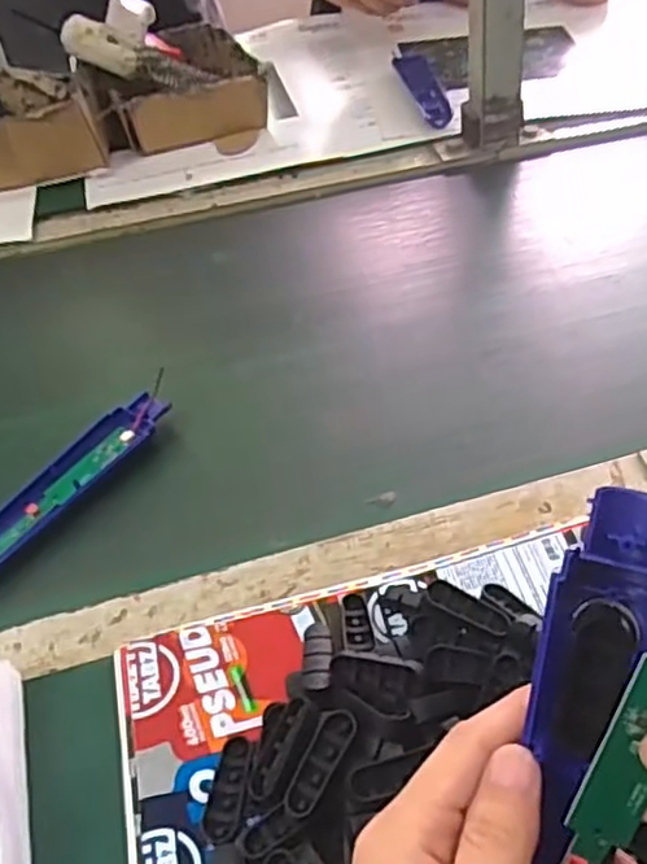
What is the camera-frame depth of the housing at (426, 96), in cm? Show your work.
Edge pixels: (402, 55), (445, 127)
Physical size across the line of sight ≈ 9.3 cm
Apparent size = √((445 − 402)² + (127 − 55)²) = 84 px
Focal length ≈ 800 px
Distance = focal length × physical size / apparent size = 800 × 9.3 / 84 = 88.6 cm
